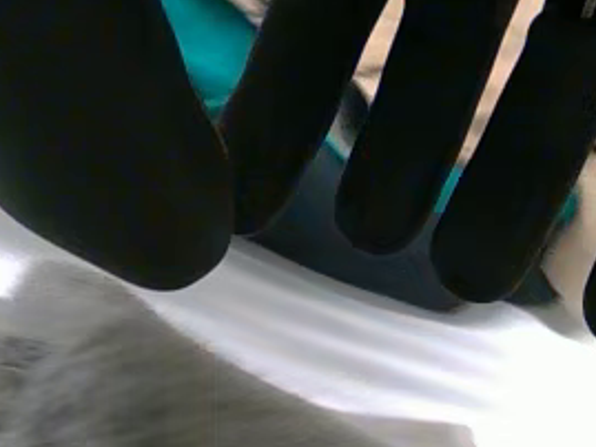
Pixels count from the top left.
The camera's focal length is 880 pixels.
distance camera point x=577, y=350
Answer in a sentence.
=> The z-distance from the camera to point x=577, y=350 is 20.5 in.
Seen from the camera, which is farther off, point x=320, y=246 or point x=586, y=204? Answer in a sentence.
=> Comparing point x=586, y=204 and point x=320, y=246, the more distant object is point x=586, y=204.
depth of point x=430, y=328
Answer in a sentence.
=> In camera coordinates, point x=430, y=328 has a depth of 17.0 in.
What's the camera depth reading for point x=216, y=9? Answer in a sentence.
=> In this image, the depth of point x=216, y=9 is roughly 18.0 in.
How long would a straight line from point x=430, y=328 to point x=216, y=9 be? Answer in a sentence.
=> The distance of point x=430, y=328 from point x=216, y=9 is about 7.6 in.
How far is it from point x=586, y=204 over to point x=320, y=246? Answer in a sentence.
=> Measured point to point, point x=586, y=204 and point x=320, y=246 are 6.7 in apart.
Is point x=433, y=313 or point x=404, y=383 the nearer one? Answer in a sentence.
=> Of point x=433, y=313 and point x=404, y=383, the shallower in depth is point x=404, y=383.
